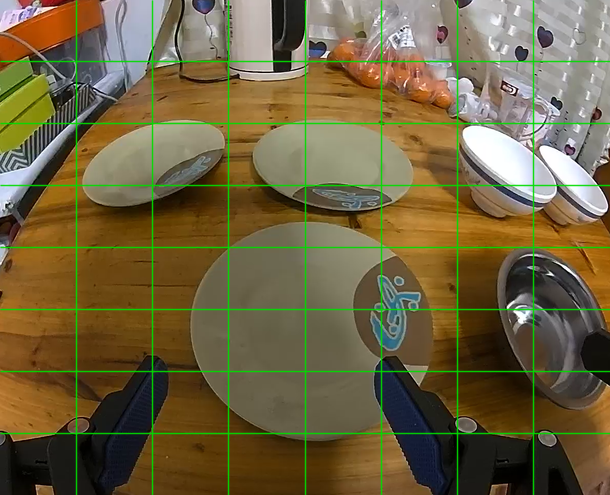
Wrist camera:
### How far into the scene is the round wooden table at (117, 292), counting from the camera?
around 7.8 inches

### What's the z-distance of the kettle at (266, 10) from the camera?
around 14.9 inches

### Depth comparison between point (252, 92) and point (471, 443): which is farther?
point (252, 92)

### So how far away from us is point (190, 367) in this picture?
around 6.7 inches

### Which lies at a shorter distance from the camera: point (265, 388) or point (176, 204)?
point (265, 388)

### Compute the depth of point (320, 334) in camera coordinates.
around 7.5 inches

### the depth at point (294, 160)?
around 11.6 inches

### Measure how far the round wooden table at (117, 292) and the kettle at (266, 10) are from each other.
around 17.4 inches

